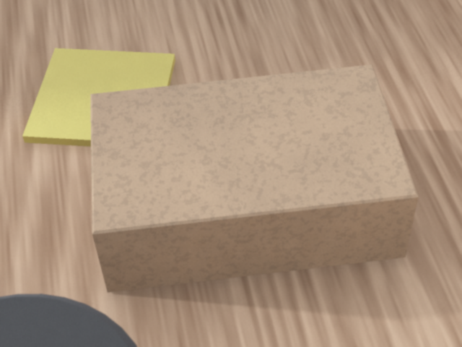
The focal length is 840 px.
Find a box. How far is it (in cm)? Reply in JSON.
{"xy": [247, 178], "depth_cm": 30.1}
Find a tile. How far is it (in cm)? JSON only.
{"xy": [82, 78], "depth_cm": 38.9}
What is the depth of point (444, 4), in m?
0.422
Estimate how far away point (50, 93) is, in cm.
38.3
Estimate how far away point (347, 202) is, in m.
0.293
